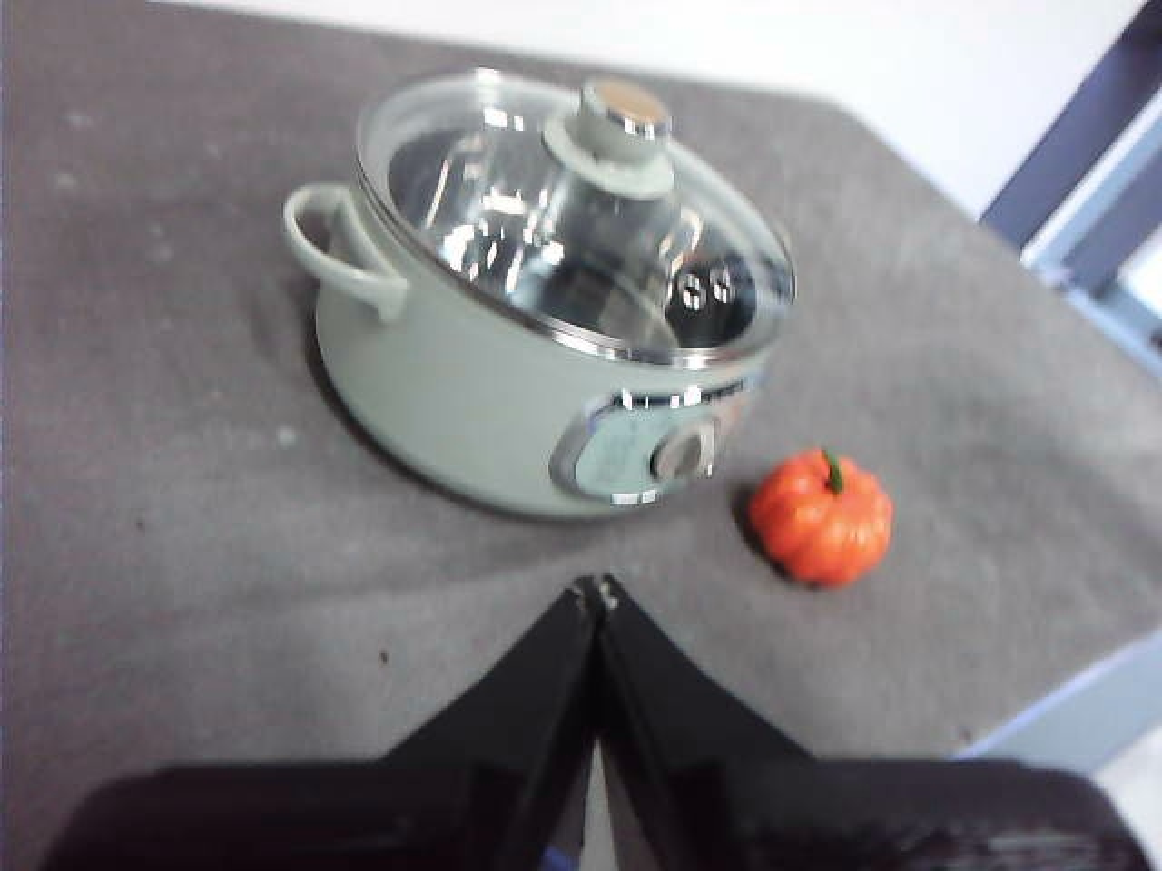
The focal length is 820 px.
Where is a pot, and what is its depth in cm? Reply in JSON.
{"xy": [491, 363], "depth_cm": 35.9}
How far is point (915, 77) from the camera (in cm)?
130.3
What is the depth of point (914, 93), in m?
1.33
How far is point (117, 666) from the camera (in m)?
0.33
